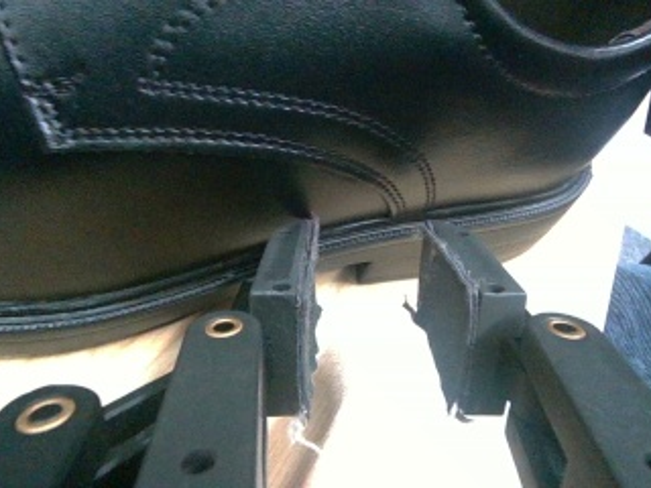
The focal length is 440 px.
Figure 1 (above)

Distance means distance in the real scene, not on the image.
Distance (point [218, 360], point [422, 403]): 0.095 metres
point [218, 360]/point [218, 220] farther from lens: point [218, 220]
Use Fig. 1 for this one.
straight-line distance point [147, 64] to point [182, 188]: 0.028 metres
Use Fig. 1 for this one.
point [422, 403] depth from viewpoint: 0.139 metres
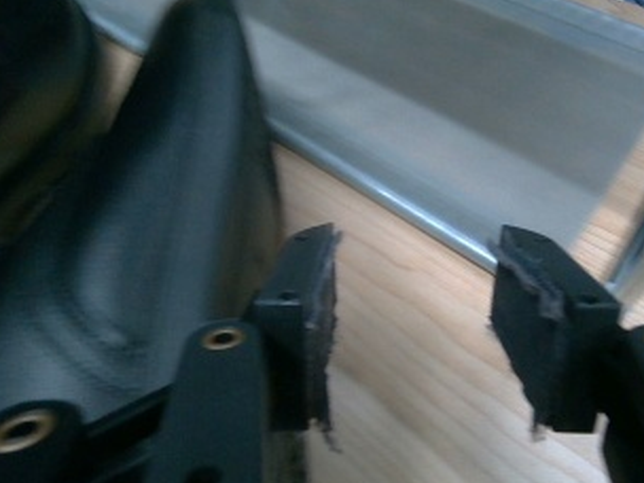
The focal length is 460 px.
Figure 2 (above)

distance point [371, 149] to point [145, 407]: 0.225 metres
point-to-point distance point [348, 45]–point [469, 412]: 0.261 metres
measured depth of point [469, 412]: 0.184 metres
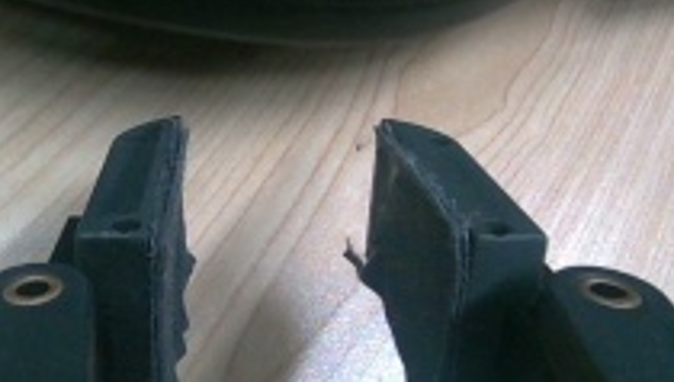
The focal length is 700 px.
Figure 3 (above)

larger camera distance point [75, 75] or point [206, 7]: point [75, 75]
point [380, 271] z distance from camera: 0.102 metres
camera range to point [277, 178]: 0.137 metres
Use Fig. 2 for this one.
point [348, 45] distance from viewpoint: 0.331 metres
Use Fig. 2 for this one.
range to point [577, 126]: 0.278 metres
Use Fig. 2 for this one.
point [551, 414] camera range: 0.073 metres
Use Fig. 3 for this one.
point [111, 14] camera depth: 0.108 metres
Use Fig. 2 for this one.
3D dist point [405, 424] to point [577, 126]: 0.218 metres
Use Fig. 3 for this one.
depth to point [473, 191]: 0.084 metres
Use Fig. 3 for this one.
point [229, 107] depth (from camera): 0.141 metres
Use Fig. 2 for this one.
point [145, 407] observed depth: 0.065 metres
